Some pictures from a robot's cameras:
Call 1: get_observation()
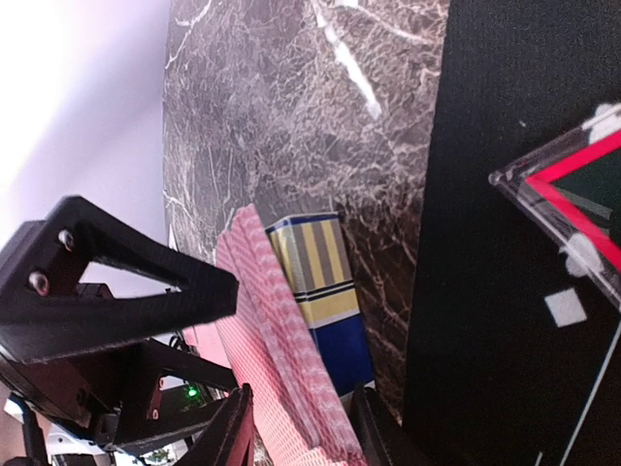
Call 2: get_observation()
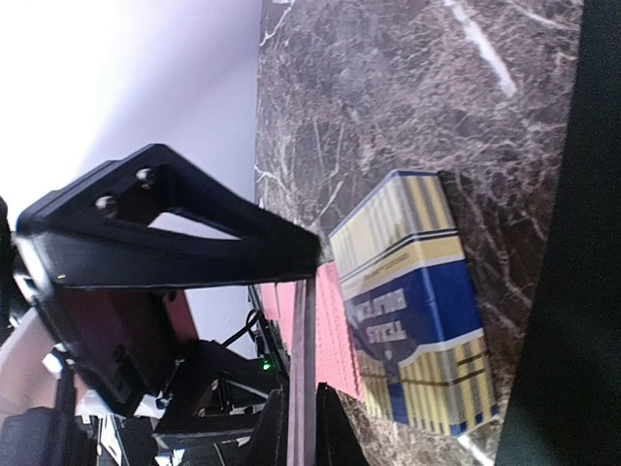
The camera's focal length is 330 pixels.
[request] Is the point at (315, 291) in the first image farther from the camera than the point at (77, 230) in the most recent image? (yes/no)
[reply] Yes
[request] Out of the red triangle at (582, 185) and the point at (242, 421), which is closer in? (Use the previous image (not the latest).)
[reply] The red triangle at (582, 185)
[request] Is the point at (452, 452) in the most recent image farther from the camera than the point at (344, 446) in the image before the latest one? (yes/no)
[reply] Yes
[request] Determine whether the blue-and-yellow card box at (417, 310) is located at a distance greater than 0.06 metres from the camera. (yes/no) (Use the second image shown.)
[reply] Yes
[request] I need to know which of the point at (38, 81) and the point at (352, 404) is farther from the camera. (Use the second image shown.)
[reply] The point at (38, 81)
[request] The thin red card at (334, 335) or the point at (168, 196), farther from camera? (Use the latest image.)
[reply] The thin red card at (334, 335)
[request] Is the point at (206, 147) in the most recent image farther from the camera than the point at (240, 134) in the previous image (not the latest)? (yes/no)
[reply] Yes
